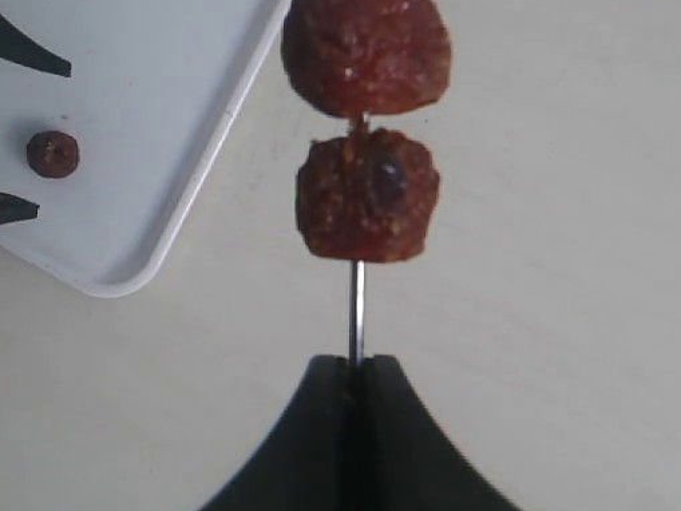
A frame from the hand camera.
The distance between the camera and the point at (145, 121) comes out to 352 millimetres.
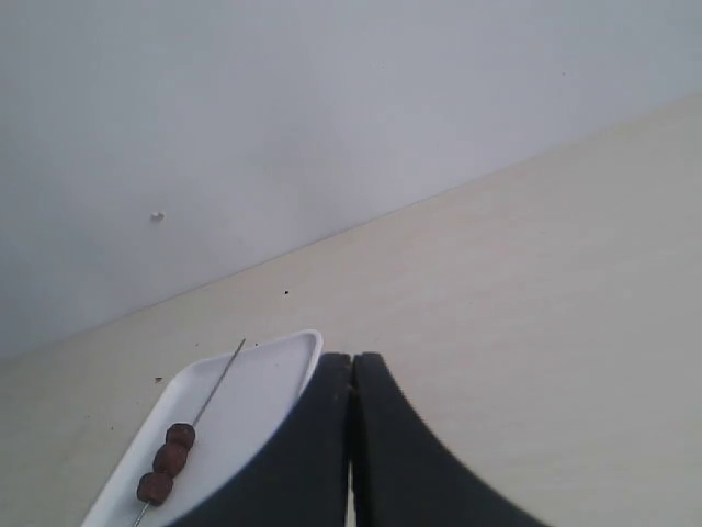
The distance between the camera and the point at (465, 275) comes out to 512 millimetres.
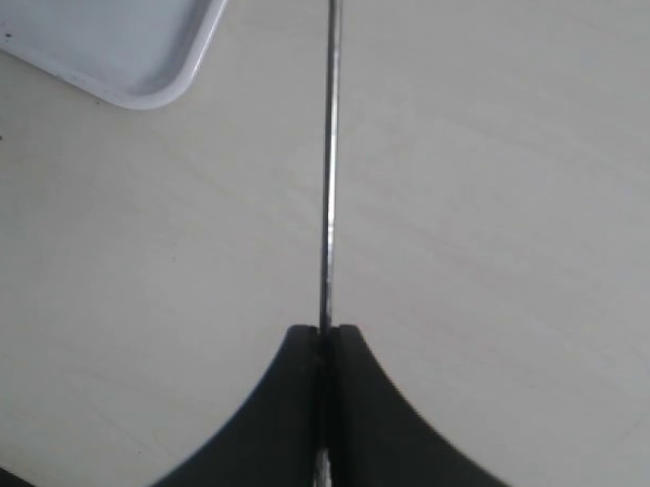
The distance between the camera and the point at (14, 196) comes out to 277 millimetres.
